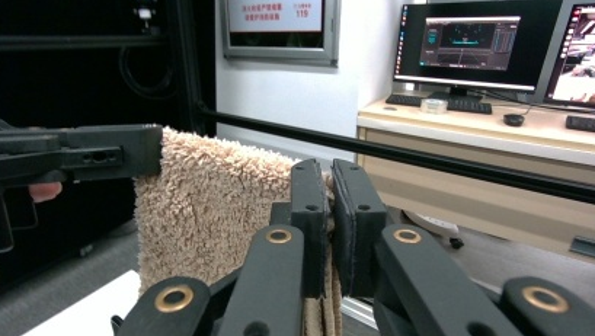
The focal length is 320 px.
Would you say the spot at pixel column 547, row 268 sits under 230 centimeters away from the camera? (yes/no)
Yes
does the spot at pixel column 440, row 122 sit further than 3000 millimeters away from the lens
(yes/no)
No
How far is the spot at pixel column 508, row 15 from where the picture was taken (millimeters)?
1251 millimeters
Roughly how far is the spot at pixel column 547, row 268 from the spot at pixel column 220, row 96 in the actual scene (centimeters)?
183.5 centimeters
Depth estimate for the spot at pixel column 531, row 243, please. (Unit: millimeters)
1149 millimeters
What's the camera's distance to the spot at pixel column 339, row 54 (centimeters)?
126.3 centimeters
